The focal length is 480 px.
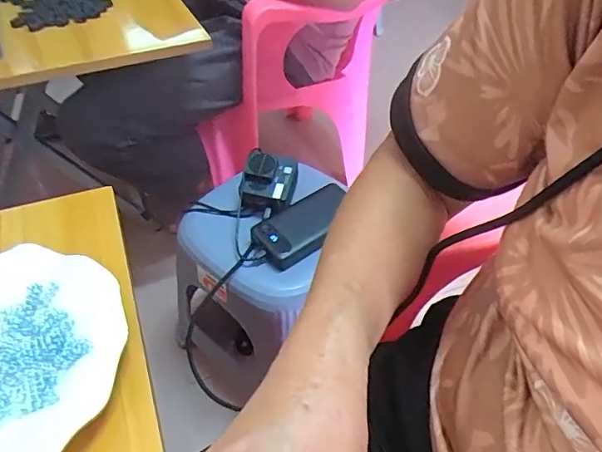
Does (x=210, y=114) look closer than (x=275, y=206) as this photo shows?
No

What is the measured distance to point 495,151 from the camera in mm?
279

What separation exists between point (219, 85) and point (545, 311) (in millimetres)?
733

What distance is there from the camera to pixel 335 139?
1666 millimetres

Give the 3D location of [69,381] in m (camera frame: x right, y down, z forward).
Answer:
(-0.149, 0.100, 0.311)

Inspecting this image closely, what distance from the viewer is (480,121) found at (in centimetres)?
27.2

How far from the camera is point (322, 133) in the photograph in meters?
1.598

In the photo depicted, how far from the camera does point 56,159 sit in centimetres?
91.2

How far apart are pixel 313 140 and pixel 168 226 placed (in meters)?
0.661

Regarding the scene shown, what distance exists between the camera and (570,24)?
0.203m

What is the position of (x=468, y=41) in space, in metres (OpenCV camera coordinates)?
(0.092, -0.101, 0.265)

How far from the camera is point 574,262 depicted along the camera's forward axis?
7.95 inches

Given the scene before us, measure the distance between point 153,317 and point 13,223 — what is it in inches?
23.59

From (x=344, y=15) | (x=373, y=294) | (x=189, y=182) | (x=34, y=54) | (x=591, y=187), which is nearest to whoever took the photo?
(x=591, y=187)

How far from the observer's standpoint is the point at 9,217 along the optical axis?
438mm

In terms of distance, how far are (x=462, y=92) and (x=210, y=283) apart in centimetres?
49.3

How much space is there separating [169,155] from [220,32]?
0.239 meters

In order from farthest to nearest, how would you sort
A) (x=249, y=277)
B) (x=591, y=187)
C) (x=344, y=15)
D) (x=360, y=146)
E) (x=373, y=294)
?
1. (x=360, y=146)
2. (x=344, y=15)
3. (x=249, y=277)
4. (x=373, y=294)
5. (x=591, y=187)

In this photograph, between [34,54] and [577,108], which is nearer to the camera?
[577,108]

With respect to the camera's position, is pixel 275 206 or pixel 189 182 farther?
pixel 189 182

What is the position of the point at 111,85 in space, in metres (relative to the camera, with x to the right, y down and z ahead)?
(-0.274, -0.203, 0.699)

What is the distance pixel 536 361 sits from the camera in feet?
0.725

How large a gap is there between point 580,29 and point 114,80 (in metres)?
0.633
